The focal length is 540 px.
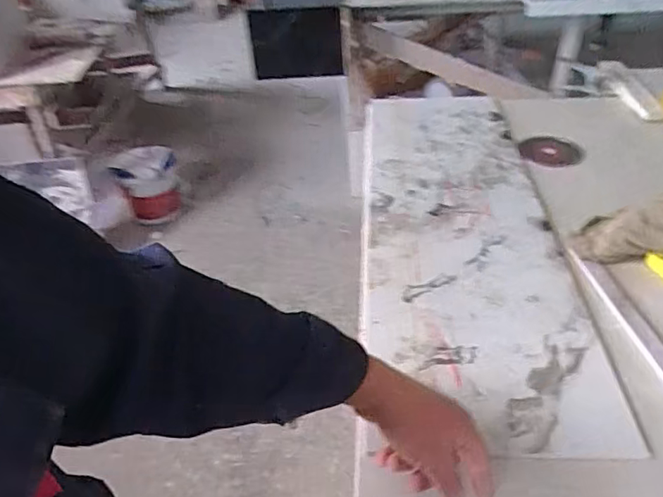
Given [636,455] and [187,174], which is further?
[187,174]

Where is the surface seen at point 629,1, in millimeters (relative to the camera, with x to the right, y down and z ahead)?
(917, -759, 1629)

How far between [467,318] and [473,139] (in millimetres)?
506

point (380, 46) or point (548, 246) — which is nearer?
point (548, 246)

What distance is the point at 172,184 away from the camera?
8.261 feet

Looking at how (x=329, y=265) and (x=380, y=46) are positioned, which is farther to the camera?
(x=380, y=46)

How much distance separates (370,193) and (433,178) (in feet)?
0.396

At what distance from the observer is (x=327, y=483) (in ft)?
4.818

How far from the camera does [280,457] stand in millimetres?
1550

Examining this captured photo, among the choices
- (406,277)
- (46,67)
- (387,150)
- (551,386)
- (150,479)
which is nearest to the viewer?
(551,386)

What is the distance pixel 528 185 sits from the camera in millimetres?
897

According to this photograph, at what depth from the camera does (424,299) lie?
28.49 inches

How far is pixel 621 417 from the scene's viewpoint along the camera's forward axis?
552 mm

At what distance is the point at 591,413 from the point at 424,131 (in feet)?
2.249

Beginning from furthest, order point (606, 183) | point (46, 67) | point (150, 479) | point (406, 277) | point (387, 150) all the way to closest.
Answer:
point (46, 67) > point (150, 479) > point (387, 150) > point (606, 183) > point (406, 277)

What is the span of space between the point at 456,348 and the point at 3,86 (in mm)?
2061

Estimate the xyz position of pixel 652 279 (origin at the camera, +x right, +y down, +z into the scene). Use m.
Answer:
(0.430, 0.042, 0.707)

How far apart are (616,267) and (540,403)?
268mm

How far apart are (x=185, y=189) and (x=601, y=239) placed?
2.180 metres

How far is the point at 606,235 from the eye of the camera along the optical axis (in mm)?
756

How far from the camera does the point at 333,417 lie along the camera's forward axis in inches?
63.25

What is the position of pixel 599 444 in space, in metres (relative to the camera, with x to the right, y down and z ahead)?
(0.269, 0.197, 0.533)

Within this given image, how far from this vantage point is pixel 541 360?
62.3 centimetres
